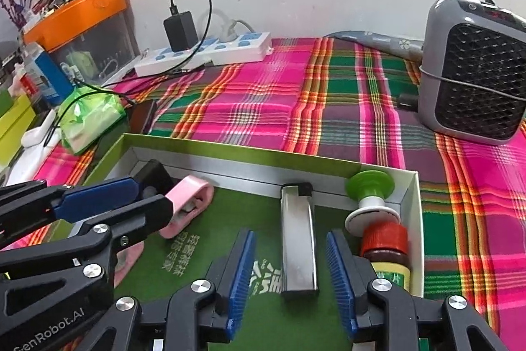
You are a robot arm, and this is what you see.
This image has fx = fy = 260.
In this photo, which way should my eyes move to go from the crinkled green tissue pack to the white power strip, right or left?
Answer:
right
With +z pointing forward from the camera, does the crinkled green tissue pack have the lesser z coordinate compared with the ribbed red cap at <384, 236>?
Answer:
no
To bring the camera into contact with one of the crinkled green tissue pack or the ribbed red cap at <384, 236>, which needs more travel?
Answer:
the crinkled green tissue pack
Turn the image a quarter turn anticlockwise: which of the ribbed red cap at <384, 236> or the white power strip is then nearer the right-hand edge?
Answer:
the ribbed red cap
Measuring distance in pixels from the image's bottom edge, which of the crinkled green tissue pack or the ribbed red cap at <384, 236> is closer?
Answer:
the ribbed red cap
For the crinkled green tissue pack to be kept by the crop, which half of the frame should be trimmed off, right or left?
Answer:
right
